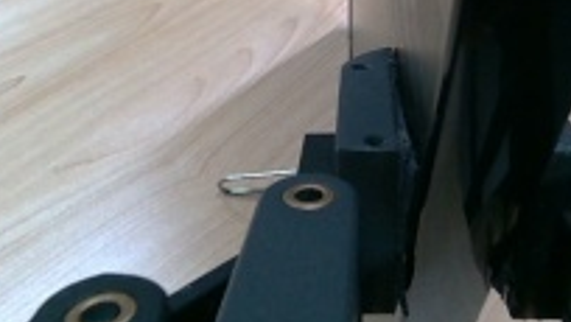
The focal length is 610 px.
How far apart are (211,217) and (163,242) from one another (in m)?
0.027

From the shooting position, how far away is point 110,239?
0.306m

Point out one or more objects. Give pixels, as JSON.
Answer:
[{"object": "small metal clip", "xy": [256, 180]}]

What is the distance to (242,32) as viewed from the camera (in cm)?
40.4

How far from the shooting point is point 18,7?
0.371m

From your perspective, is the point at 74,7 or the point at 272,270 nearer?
the point at 272,270

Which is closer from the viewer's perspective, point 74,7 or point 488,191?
point 488,191

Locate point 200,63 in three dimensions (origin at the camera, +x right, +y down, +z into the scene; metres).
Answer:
(-0.051, -0.061, 0.381)

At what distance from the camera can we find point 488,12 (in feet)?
0.179

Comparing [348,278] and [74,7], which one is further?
[74,7]

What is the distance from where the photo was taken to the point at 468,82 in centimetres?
6.1

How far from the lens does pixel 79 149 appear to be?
1.081 feet

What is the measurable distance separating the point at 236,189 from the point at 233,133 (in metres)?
0.038

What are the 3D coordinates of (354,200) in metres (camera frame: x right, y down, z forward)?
(0.009, 0.005, 0.076)

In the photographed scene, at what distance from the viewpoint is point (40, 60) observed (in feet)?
1.162

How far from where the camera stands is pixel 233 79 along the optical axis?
1.247 feet

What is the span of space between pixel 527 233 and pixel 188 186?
26.8cm

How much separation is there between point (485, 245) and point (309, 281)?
0.027 metres
